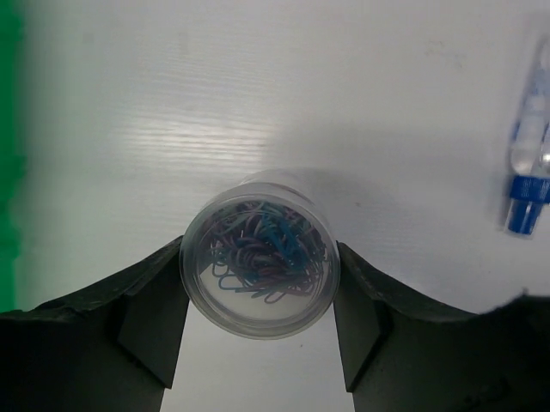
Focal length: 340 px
Estimate the distance between the camera and point (381, 154). Roughly is fine.
Answer: 9 inches.
Would you say point (335, 152) lies more than 6.1 inches from where the camera is?
Answer: Yep.
how far away is point (106, 18) from the camera in this shot
Roughly is fine.
Answer: 9 inches.
Has point (307, 109) got more than 3.8 inches of space between it and the camera?
Answer: Yep.
I need to know: is point (388, 45) over 21 inches from the camera?
Answer: Nope.
